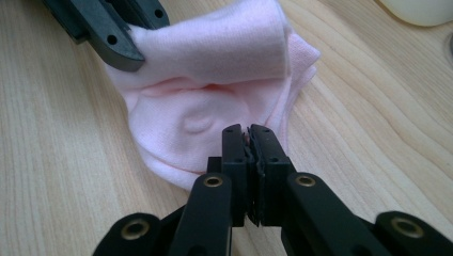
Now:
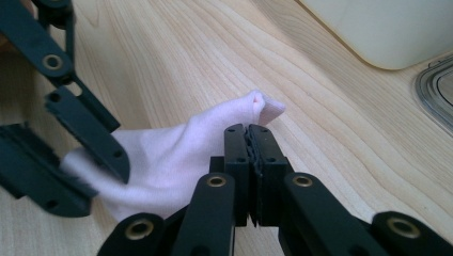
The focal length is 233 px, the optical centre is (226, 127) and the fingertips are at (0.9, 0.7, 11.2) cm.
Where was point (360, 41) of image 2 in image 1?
out of view
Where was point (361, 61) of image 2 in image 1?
[392, 16]
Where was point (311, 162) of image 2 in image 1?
[333, 115]
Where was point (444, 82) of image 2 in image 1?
out of view
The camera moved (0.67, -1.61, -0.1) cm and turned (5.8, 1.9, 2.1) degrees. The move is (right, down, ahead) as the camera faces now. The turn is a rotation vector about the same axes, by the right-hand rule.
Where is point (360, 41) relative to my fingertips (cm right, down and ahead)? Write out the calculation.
Same point in image 1: out of view, so can't triangulate
Depth ≈ 17.7 cm
Right of the camera ≈ 10.3 cm
Down from the camera ≈ -6.7 cm
Offset = (right, down, depth) - fingertips = (10.3, -6.7, 17.7) - (0.9, 0.7, 11.2) = (9.4, -7.4, 6.5) cm
Is that point where the fingertips would close? no
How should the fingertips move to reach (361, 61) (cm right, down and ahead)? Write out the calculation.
Same point in image 1: (392, 16)
Lens distortion: small
Without the rotation = (392, 16) rotated by (-5.8, -1.9, -2.1) degrees = (371, 40)
Shift in y = 40 - 61 = -21 px
Pixels from centre = 40 - 127 = -87 px
Depth = (focal length * move down - pixels from centre * move ahead) / shift = (233 * (-1.61) - (-87) * (-0.1)) / (-21) = (-375.13 - 8.7) / (-21) = -383.83 / (-21) = 18.3 cm
Right of the camera ≈ 10.7 cm
Down from the camera ≈ -5.3 cm
Offset = (right, down, depth) - fingertips = (10.7, -5.3, 18.3) - (0.9, 0.7, 11.2) = (9.8, -6.0, 7.1) cm
Is that point where the fingertips would close? no
